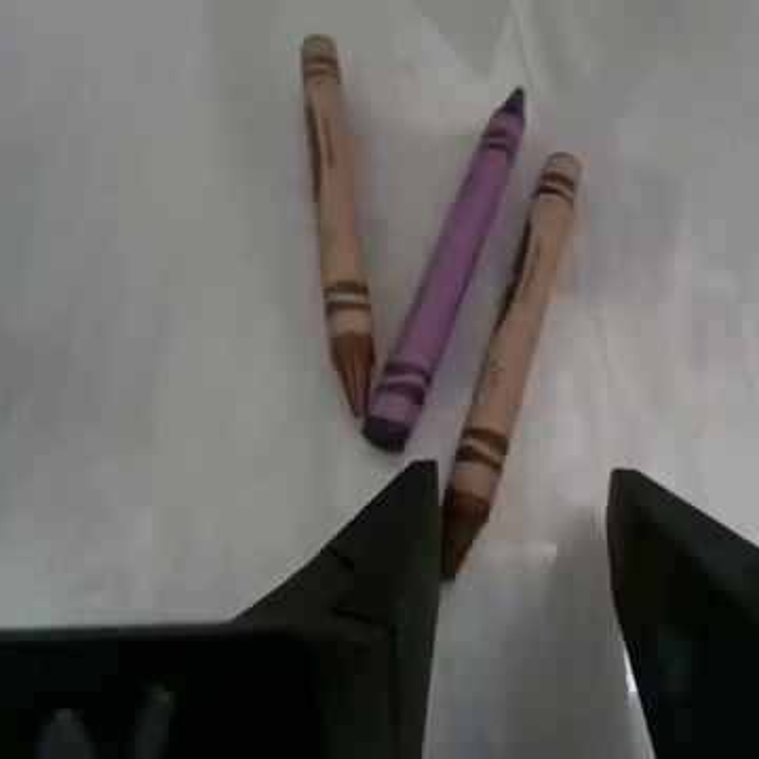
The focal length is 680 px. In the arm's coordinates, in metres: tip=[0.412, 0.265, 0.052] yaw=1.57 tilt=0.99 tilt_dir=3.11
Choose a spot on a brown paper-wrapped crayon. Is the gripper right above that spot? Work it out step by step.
Brown paper-wrapped crayon: pixel (490, 422)
Where the gripper would land: (523, 518)
Gap right in the picture ~ -0.006 m
Gap up in the picture ~ 0.015 m
Picture right, in the arm's axes = (cos(yaw), sin(yaw)) = (cos(1.57), sin(1.57)) = (0.001, 1.000)
Picture up, in the arm's axes = (-sin(yaw), cos(yaw)) = (-1.000, 0.001)
Move = gap right * picture right + gap up * picture up = -0.006 * (0.001, 1.000) + 0.015 * (-1.000, 0.001) = (-0.015, -0.006) m
Goal = tip + move = (0.412, 0.265) + (-0.015, -0.006) = (0.397, 0.259) m
Distance to move = sqrt((-0.015)**2 + (-0.006)**2) = 0.016 m
Lined up (within 0.02 m)? 0.016 < 0.02, so yes
